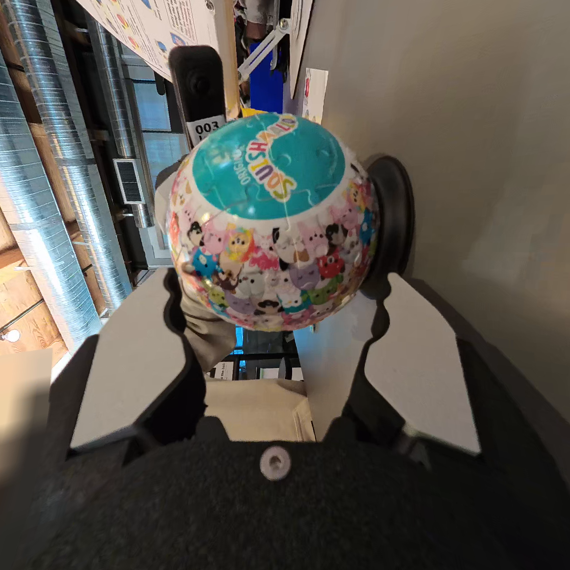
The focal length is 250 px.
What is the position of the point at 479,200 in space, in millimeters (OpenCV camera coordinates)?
(70, -31, 94)

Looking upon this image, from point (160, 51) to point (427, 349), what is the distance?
650 millimetres

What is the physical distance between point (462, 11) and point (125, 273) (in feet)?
14.424

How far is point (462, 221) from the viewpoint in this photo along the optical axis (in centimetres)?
10.2

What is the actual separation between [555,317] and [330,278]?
0.073m

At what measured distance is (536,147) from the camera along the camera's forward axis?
0.075 m

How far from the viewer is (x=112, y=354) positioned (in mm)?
74

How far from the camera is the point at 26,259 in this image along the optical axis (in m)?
2.484

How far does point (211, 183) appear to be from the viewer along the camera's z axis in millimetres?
111

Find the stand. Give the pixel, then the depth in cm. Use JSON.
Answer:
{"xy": [393, 226], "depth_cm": 13.8}

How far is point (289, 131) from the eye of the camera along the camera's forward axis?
116 millimetres

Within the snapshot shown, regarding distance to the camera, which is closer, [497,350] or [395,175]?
[497,350]

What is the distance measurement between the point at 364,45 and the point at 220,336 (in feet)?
1.302

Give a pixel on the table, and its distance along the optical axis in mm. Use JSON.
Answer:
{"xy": [468, 114], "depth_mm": 99}

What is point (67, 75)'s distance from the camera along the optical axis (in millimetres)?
2656

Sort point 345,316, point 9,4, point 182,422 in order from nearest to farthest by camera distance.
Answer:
point 182,422
point 345,316
point 9,4

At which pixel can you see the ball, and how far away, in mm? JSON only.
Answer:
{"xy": [271, 226], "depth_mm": 107}

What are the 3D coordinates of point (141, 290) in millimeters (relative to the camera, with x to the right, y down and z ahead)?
(-58, 2, 101)

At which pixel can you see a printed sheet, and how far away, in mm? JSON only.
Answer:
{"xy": [146, 13], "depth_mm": 391}

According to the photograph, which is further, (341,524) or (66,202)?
(66,202)

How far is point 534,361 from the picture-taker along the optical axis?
76mm
